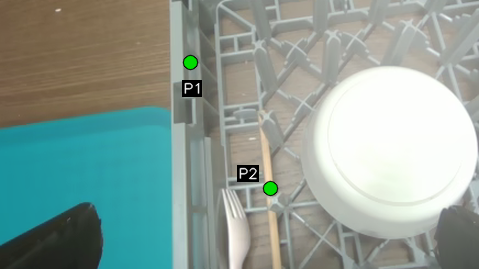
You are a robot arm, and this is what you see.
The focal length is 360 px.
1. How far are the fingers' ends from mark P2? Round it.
About 8 inches.
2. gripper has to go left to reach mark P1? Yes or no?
Yes.
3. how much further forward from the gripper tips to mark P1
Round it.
About 7 inches.
